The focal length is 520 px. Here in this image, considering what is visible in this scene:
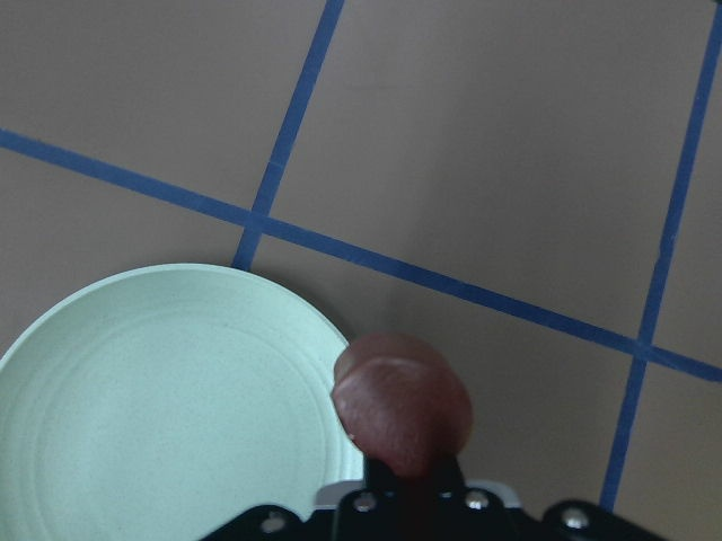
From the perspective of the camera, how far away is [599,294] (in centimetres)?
31.4

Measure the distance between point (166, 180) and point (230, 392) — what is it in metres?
0.122

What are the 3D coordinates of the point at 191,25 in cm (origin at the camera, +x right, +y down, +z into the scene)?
(-9.9, -13.9, 29.7)

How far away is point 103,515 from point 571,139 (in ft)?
1.102

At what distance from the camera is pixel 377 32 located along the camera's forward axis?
30.9 cm

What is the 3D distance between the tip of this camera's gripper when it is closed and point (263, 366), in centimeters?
14.0

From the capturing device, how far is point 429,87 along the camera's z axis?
0.310 meters

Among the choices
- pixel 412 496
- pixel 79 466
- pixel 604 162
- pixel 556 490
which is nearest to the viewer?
pixel 412 496

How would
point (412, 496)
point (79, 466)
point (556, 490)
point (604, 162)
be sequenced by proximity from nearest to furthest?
point (412, 496) → point (79, 466) → point (556, 490) → point (604, 162)

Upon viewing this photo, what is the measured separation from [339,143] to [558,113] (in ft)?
0.449

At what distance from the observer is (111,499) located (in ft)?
0.875

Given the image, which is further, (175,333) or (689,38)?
(689,38)

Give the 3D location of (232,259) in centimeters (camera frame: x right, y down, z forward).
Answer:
(-7.4, -0.5, 29.0)

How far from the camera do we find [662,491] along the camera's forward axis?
0.308 meters

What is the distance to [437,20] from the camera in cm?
31.4

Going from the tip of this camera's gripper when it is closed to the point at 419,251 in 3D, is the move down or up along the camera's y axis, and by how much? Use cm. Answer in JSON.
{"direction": "up", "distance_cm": 6.9}

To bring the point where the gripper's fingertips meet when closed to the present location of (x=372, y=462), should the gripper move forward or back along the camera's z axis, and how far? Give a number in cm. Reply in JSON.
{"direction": "back", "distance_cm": 2.4}

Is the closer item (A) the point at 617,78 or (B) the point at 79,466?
(B) the point at 79,466

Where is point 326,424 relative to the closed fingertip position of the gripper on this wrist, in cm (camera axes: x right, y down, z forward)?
(-3.3, 2.6, 12.4)

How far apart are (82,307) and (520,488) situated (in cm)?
25.5

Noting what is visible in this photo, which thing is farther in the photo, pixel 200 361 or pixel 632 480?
pixel 632 480

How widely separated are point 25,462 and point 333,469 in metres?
0.155

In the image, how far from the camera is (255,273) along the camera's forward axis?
0.290 m

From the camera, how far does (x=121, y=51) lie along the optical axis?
0.953ft

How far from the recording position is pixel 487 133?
31.3 cm

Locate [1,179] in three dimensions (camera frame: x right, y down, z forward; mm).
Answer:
(-195, -48, 277)

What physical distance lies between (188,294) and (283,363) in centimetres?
6.2
